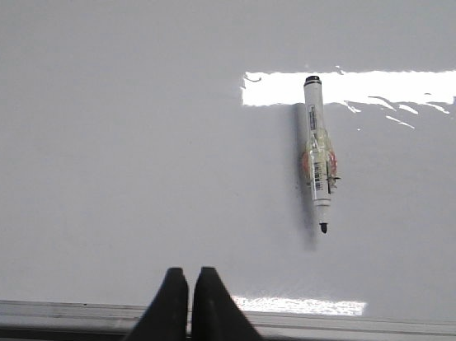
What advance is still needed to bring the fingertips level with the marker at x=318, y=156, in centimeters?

The marker at x=318, y=156: 22.2 centimeters.

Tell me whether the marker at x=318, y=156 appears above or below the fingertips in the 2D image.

In the 2D image, the marker at x=318, y=156 is above the fingertips.

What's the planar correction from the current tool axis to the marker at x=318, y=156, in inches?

Shift 4.2 inches right and 1.0 inches down.

